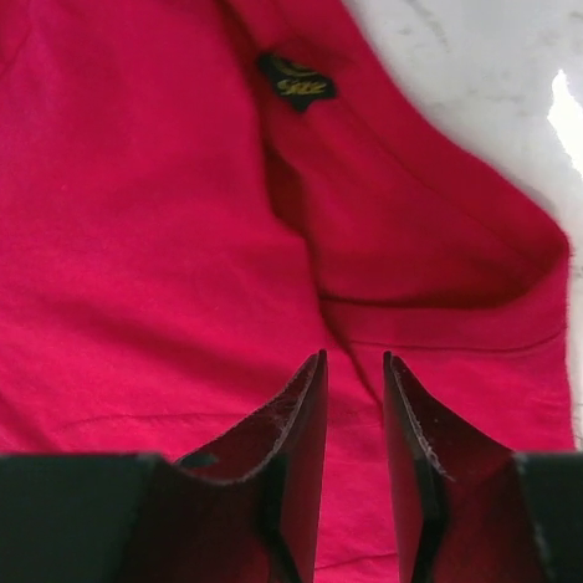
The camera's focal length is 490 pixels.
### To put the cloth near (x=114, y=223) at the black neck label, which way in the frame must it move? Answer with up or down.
Up

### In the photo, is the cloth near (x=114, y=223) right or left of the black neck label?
Left

